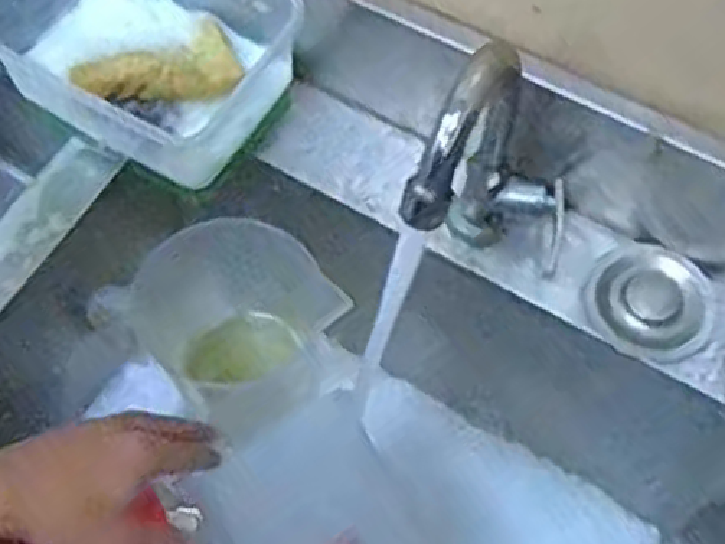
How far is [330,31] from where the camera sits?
783 millimetres

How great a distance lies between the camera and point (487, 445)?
0.91 metres

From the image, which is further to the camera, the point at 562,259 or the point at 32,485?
the point at 562,259

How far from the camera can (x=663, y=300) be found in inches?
27.08

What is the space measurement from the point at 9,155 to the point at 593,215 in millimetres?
625

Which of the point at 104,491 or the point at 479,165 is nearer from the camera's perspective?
the point at 104,491

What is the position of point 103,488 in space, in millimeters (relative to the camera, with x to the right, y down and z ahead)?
(-142, 118, 529)

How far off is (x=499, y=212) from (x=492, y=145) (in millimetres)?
53

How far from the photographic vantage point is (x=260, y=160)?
2.550ft

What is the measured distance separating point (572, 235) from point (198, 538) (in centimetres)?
40.1

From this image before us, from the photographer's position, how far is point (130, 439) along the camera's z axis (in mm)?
543

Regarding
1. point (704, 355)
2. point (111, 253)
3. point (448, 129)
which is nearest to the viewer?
point (448, 129)

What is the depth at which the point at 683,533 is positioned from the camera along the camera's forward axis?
82.6cm

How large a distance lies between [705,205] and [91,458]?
1.464ft

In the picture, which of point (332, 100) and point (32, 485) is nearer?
point (32, 485)

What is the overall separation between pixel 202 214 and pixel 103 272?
9.2 cm

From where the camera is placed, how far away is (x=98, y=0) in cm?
76.8

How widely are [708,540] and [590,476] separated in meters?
0.11

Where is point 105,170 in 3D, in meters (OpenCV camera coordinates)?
(-0.199, -0.078, 0.747)

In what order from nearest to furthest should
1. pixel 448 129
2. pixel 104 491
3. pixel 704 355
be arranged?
pixel 448 129 → pixel 104 491 → pixel 704 355

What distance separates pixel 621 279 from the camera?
701 mm

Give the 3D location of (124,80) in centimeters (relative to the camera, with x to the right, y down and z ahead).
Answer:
(-17.4, -14.0, 70.4)

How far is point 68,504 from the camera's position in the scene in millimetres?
516
